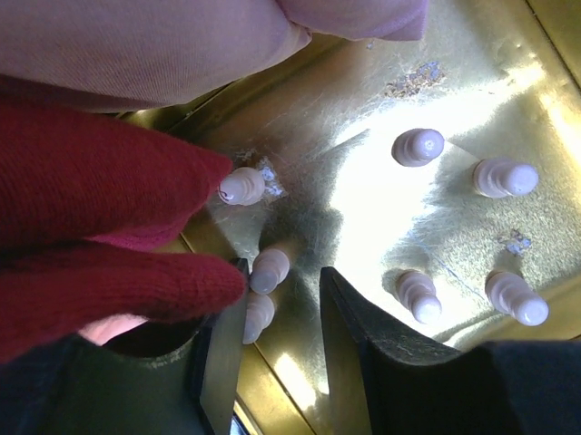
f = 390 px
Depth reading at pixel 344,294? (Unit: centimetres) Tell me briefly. Close to 10.6 centimeters.
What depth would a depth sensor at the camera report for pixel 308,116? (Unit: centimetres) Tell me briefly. Depth: 16.4 centimeters.
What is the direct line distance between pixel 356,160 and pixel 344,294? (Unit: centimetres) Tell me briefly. Close to 7.5 centimeters.
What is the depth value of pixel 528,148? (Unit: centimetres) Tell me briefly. I'd say 15.8 centimeters.
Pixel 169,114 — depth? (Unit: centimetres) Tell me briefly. Roughly 16.9 centimeters from the viewpoint.
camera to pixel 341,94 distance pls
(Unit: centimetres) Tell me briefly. Somewhere near 16.1 centimeters.
